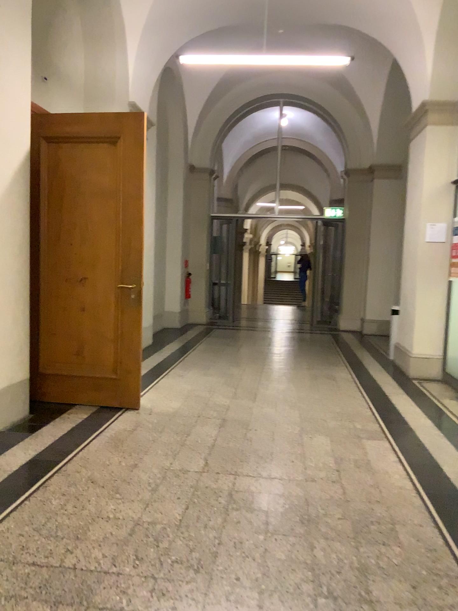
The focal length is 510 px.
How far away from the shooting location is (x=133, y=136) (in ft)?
13.1

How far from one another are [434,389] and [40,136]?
419 cm

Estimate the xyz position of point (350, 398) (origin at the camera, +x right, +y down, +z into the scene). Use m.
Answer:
(1.09, 0.89, 4.52)

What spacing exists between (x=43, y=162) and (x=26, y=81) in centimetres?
72

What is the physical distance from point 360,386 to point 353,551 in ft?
9.54

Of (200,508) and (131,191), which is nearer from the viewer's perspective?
(200,508)

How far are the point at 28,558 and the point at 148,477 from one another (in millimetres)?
860

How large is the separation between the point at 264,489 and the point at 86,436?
1326mm

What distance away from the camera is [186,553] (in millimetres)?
2090

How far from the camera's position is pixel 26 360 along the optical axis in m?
3.88

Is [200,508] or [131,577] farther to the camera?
[200,508]

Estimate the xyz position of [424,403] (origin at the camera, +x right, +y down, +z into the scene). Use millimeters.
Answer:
(1708, 908, 4402)

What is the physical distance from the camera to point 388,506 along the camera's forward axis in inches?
101

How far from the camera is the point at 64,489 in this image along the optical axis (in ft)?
8.60

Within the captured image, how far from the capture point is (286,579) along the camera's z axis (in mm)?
1946

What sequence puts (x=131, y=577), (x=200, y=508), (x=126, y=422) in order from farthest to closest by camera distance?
(x=126, y=422) > (x=200, y=508) > (x=131, y=577)

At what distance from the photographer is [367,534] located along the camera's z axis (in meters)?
2.29

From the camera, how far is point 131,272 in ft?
13.4

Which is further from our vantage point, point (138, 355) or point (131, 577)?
point (138, 355)

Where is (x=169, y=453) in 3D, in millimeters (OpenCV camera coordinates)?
(-365, 961, 3148)

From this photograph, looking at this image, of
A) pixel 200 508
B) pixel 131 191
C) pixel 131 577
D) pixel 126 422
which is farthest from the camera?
pixel 131 191

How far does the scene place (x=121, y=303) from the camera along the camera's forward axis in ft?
13.5

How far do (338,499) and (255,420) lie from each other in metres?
1.30
